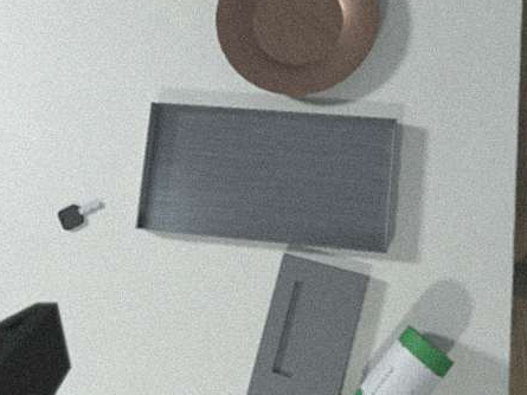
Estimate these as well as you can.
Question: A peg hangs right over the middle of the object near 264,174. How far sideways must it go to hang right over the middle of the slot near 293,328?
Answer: 14.2 cm

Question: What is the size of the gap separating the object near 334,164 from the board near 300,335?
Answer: 0.9 cm

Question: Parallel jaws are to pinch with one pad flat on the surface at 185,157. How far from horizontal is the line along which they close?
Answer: 90 deg

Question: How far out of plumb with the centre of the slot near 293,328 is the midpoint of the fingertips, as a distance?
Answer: 7.5 cm

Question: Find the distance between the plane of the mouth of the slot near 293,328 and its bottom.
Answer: 0.4 cm

